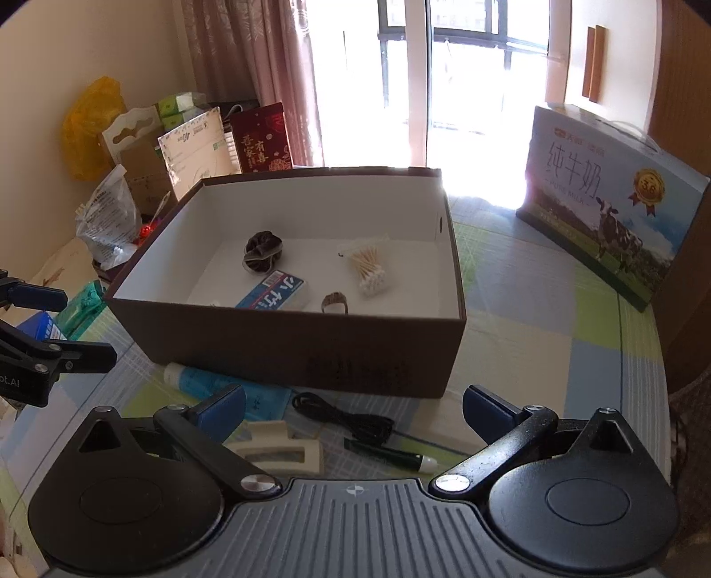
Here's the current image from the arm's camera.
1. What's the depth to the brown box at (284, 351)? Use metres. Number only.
0.277
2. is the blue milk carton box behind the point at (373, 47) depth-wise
no
